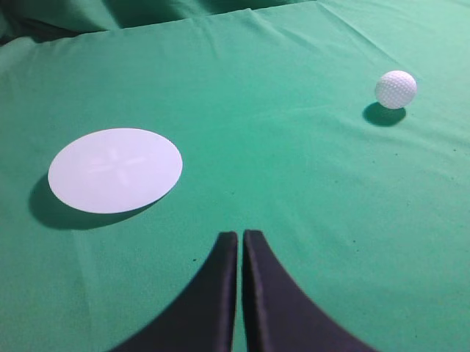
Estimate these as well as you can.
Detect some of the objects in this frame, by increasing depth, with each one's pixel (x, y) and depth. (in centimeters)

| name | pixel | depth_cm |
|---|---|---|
| white plate | [116, 170] | 33.6 |
| white golf ball | [395, 89] | 36.9 |

